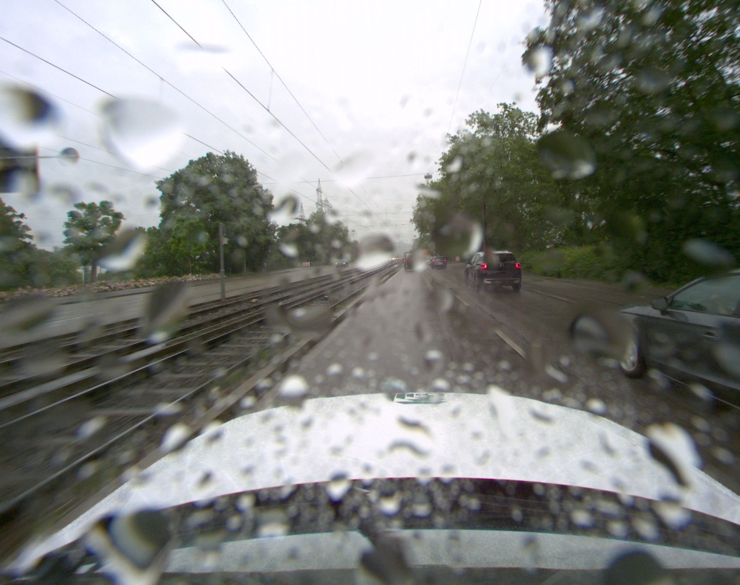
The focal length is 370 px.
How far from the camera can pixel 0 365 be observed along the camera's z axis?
7.50m

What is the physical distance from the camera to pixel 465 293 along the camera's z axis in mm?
14106

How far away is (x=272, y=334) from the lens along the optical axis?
9616 millimetres

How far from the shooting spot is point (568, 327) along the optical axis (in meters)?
7.26

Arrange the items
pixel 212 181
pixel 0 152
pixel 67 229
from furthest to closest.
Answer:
pixel 212 181 → pixel 67 229 → pixel 0 152

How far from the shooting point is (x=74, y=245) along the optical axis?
27216mm

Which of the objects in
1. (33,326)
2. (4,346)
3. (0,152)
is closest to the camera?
(4,346)

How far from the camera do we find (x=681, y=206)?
33.7 feet

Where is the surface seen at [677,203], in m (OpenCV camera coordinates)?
(9.73, -2.74, 10.46)

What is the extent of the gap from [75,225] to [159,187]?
67.3 feet

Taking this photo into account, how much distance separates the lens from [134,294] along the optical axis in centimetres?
2590

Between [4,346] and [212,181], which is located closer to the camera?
[4,346]

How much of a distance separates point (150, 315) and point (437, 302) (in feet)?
30.5

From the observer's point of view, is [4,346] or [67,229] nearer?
[4,346]

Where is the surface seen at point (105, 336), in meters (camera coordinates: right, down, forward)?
(-6.68, 1.04, 10.44)

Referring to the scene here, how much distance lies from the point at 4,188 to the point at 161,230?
2898cm

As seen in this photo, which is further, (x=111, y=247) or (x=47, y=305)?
(x=111, y=247)

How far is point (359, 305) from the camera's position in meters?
11.8

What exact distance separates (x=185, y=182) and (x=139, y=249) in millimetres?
22247

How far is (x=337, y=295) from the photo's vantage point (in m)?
18.2

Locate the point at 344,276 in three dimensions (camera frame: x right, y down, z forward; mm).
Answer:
(-2391, -1717, 37668)

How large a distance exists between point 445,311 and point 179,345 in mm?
6181

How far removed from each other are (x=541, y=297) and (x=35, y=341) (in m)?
14.4
